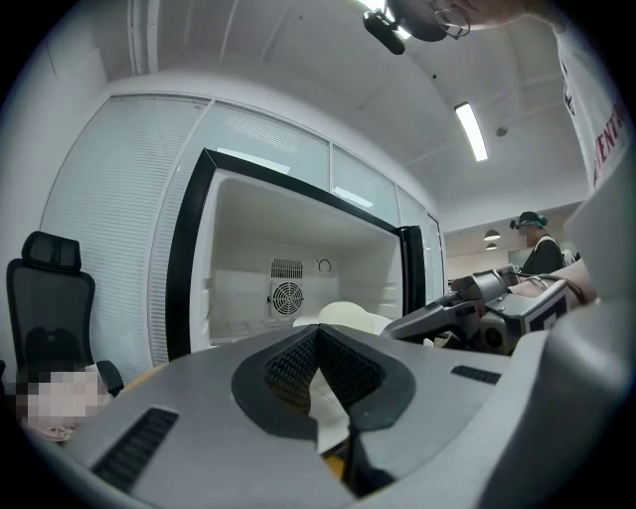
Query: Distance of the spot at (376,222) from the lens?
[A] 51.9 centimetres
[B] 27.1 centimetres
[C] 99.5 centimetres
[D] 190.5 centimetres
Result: [B] 27.1 centimetres
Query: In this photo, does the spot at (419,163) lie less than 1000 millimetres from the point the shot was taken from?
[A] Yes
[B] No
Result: [B] No
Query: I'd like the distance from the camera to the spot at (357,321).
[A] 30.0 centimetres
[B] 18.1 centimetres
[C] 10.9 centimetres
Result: [B] 18.1 centimetres
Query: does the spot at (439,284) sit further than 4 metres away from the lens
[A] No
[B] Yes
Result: [A] No
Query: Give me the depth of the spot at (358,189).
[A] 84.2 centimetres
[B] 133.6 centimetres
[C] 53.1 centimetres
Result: [B] 133.6 centimetres
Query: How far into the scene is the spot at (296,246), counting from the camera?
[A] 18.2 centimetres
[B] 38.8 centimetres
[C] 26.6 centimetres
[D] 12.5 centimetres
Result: [B] 38.8 centimetres
